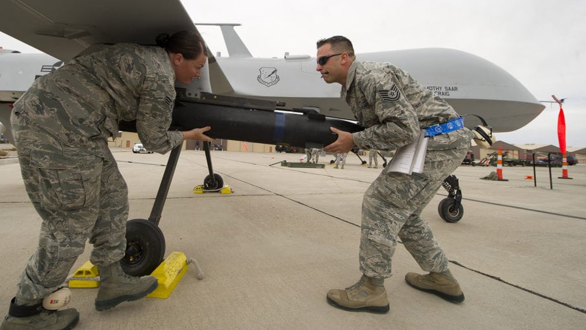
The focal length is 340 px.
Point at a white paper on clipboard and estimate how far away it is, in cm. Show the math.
Pixel: (410, 157)
Edge pixels: (391, 172), (428, 138)
Size in the image = sqrt((428 - 391)^2 + (172 - 138)^2) = 50 px
Real size ≈ 24.4 cm
Depth = focal length * real size / size in the image = 340 * 24.4 / 50 = 165.9 cm
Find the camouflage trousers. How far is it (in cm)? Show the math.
Pixel: (69, 207)
Edge pixels: (52, 136), (63, 281)
Size in the image = sqrt((63 - 52)^2 + (281 - 136)^2) = 145 px
Real size ≈ 58.7 cm
Depth = focal length * real size / size in the image = 340 * 58.7 / 145 = 137.6 cm
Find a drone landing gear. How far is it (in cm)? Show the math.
Pixel: (150, 230)
Edge pixels: (126, 273), (207, 142)
Size in the image = sqrt((207 - 126)^2 + (273 - 142)^2) = 154 px
Real size ≈ 82.0 cm
Depth = focal length * real size / size in the image = 340 * 82.0 / 154 = 181.0 cm
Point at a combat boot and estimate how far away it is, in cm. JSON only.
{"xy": [32, 325], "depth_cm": 132.6}
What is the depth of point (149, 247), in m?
1.82
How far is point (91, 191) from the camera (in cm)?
142.9
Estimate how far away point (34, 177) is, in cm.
138.8
